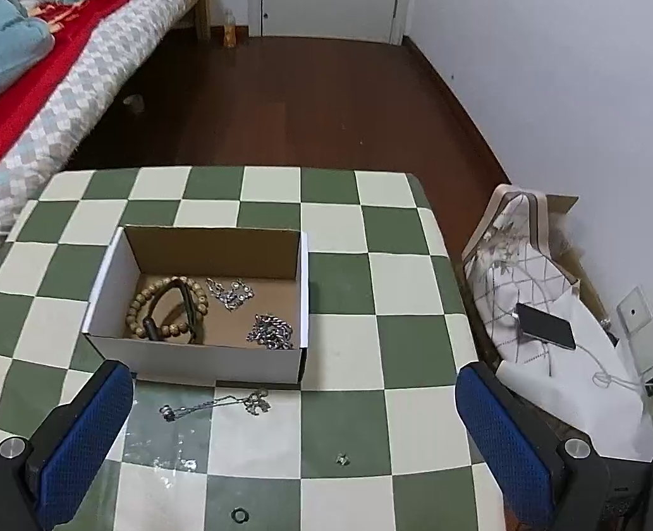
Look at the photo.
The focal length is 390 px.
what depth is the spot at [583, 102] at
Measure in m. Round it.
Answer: 0.79 meters
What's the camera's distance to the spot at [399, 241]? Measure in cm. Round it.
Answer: 46 centimeters
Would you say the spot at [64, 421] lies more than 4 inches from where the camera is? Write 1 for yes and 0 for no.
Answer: 0
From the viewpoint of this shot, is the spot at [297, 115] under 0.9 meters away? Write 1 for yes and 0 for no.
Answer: 0
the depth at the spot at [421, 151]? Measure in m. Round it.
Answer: 1.40 meters
